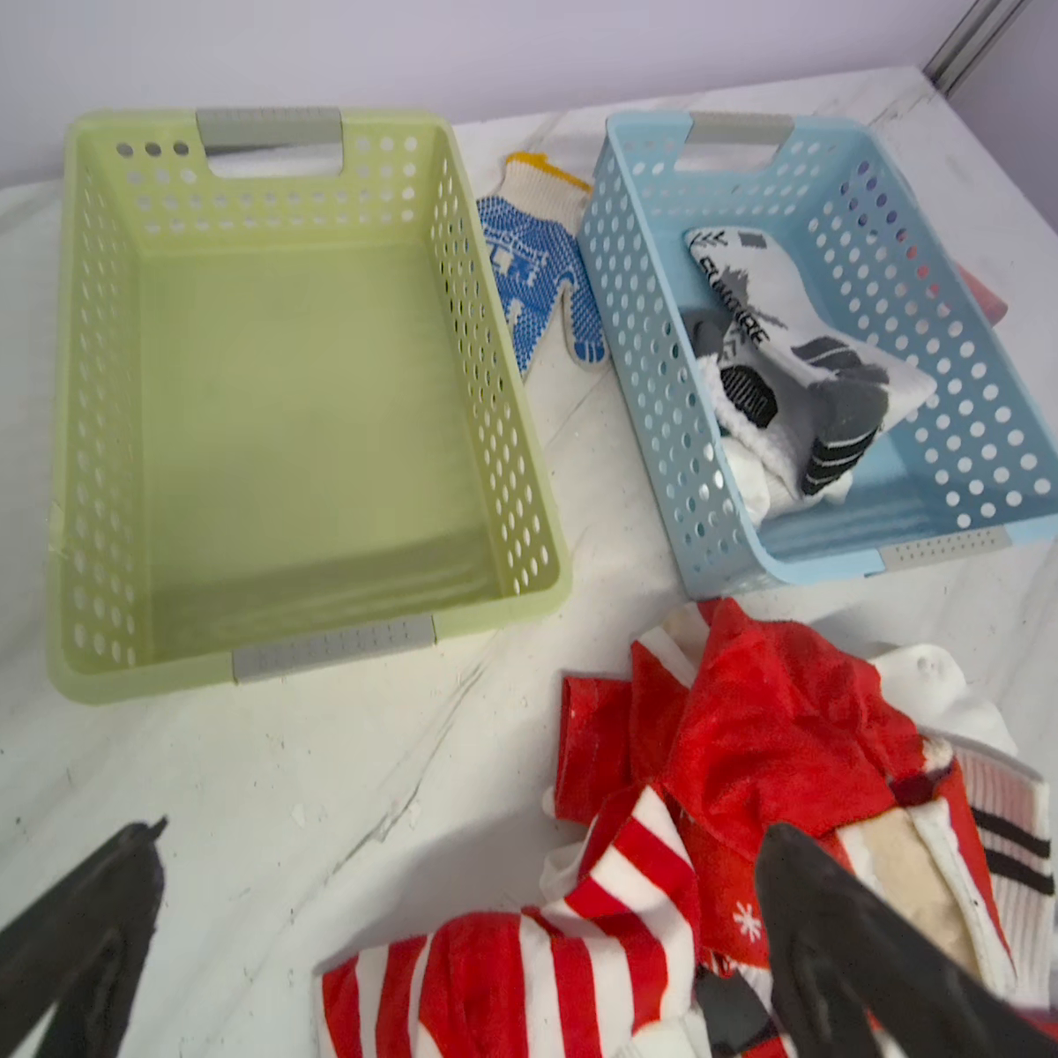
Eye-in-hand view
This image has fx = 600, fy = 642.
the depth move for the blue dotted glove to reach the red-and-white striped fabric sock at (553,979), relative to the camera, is closer
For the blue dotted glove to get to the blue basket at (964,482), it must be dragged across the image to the right.
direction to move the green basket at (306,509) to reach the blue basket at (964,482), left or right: right
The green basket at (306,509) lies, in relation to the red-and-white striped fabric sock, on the left side of it in the image.
